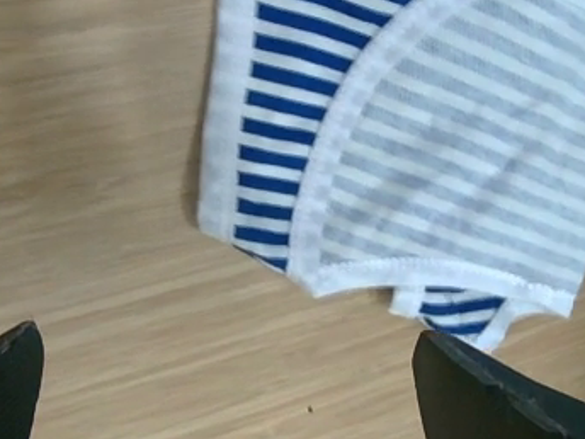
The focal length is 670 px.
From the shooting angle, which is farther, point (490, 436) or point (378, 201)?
point (378, 201)

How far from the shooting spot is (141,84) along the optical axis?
0.21 metres

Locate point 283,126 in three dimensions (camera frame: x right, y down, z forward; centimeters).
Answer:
(-0.4, -3.1, 23.1)

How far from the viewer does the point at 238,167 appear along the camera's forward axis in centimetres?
22.8

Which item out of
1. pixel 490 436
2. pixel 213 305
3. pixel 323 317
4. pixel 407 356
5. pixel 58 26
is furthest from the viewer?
pixel 407 356

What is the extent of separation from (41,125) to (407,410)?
7.83 inches

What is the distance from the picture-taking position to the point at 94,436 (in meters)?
0.24

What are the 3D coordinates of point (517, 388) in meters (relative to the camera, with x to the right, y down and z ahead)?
(0.035, 0.026, 0.105)

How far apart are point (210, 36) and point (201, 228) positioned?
0.06m

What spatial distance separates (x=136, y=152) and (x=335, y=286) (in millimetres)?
89

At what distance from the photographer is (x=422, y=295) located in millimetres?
267

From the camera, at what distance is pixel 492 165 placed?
0.863 ft

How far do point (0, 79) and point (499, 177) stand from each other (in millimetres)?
182

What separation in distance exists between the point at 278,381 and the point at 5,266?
115 millimetres

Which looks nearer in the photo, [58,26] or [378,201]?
[58,26]

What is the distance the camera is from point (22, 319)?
21.5cm

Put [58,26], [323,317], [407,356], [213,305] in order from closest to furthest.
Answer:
[58,26]
[213,305]
[323,317]
[407,356]

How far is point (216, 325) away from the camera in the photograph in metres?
0.25

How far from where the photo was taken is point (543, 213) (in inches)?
10.92

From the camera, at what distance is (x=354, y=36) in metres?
0.23

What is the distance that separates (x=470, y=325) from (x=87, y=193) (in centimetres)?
16.6

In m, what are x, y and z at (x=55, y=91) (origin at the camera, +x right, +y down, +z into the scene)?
(-0.072, -0.039, 0.200)
